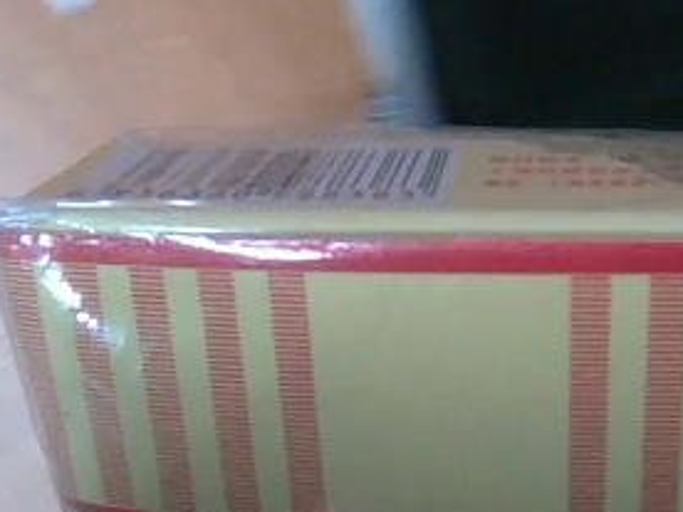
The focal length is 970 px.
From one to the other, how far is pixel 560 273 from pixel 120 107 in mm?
118

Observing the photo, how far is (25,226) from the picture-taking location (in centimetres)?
6.8

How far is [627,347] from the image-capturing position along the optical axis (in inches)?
2.43

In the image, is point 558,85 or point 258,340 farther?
point 558,85

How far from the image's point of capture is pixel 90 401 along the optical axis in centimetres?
7.2

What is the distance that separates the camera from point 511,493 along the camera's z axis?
67 millimetres

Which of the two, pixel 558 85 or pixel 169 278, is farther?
pixel 558 85

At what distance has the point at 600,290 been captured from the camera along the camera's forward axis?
0.061 metres

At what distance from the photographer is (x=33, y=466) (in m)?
0.184

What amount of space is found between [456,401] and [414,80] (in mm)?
87

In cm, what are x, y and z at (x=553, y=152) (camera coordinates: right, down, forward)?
(1.7, -0.8, 7.4)

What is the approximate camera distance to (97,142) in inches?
6.55

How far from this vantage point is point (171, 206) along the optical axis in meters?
0.067

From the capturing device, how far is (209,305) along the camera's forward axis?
2.63 inches

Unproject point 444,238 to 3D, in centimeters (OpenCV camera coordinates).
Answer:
(0.7, -0.1, 6.2)

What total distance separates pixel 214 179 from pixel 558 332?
27 millimetres

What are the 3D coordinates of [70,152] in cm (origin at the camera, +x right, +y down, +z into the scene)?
(-4.4, -1.7, 16.7)

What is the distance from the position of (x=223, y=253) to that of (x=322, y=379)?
1.1 cm

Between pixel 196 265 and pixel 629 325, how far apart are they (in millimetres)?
29
